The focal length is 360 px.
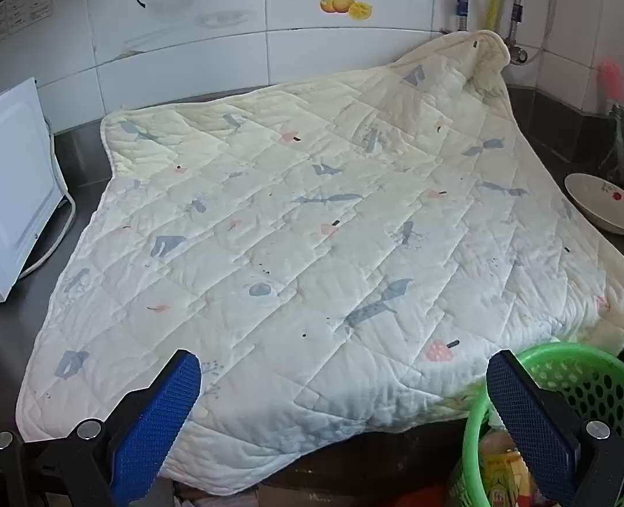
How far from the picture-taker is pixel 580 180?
517 millimetres

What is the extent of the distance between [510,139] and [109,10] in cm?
76.9

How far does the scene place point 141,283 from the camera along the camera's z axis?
0.39 m

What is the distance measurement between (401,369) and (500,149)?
46.8 centimetres

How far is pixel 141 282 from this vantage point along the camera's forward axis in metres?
0.39

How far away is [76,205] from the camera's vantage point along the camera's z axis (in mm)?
552

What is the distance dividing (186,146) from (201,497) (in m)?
0.89

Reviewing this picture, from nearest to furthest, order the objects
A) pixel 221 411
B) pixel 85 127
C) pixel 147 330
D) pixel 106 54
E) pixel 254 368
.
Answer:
pixel 221 411 < pixel 254 368 < pixel 147 330 < pixel 106 54 < pixel 85 127

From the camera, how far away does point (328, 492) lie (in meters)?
0.84

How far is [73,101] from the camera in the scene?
0.53 m

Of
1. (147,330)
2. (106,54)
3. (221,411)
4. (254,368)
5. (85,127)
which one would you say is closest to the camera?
(221,411)

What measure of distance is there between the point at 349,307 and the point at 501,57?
480mm

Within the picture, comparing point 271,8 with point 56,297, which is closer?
point 56,297

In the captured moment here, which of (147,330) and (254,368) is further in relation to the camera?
(147,330)

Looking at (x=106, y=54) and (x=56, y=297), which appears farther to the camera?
(x=106, y=54)

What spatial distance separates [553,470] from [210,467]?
31.0cm

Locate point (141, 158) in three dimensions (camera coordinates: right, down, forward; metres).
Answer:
(-0.323, -0.175, 0.601)

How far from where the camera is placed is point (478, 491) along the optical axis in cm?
23.0

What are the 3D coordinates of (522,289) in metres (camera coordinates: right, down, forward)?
(0.236, 0.040, 0.349)

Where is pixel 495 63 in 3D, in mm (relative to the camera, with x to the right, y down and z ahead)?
(301, -323, 481)

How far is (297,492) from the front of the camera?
32.96 inches

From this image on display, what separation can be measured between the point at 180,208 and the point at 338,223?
23.4 centimetres

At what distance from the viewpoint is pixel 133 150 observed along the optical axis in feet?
1.94
